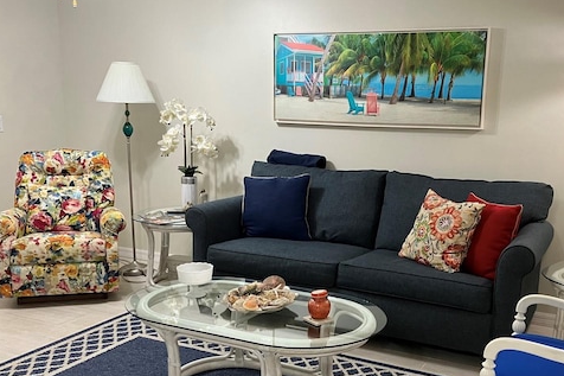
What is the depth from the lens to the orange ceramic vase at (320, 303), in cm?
263.7
